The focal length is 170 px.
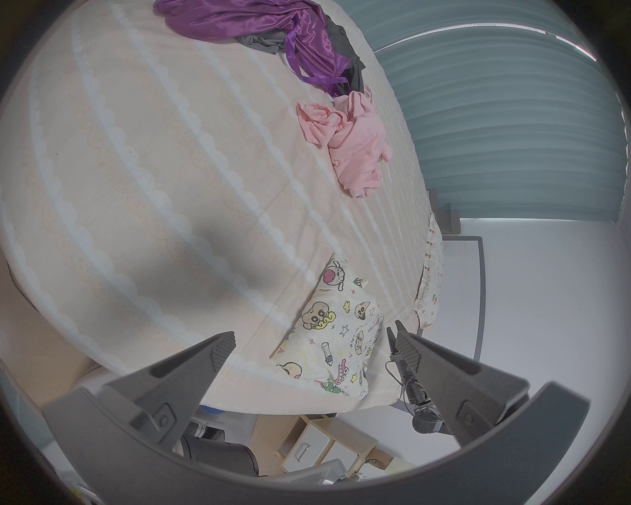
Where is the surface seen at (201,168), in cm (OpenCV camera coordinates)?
(-12.1, -9.0, 15.1)

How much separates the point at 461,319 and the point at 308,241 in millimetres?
1348

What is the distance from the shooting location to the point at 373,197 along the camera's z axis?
430mm

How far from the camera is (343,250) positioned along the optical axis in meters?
0.332

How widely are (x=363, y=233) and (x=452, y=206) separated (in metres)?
1.823

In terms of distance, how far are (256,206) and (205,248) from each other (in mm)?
79

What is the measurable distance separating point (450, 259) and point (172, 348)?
5.648 ft

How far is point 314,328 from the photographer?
22.1 centimetres

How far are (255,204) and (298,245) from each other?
8.7 cm

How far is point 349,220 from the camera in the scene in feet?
1.136

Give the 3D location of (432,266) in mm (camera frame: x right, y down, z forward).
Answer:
(738, 89, 938)

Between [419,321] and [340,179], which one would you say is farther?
[419,321]

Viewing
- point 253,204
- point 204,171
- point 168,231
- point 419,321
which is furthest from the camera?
point 419,321

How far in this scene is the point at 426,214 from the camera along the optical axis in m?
1.065

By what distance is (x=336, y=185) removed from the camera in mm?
317

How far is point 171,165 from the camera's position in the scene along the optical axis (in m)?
0.128

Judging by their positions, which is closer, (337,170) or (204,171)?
(204,171)

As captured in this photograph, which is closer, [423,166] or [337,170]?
[337,170]

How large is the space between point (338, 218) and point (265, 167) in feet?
0.543

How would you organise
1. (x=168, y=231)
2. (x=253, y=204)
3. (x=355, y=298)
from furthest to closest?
(x=355, y=298), (x=253, y=204), (x=168, y=231)

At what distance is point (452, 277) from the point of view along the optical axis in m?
1.134

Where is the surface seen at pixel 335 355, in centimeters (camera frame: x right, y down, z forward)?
(3.2, 16.1, 24.1)

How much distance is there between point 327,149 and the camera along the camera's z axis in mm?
293
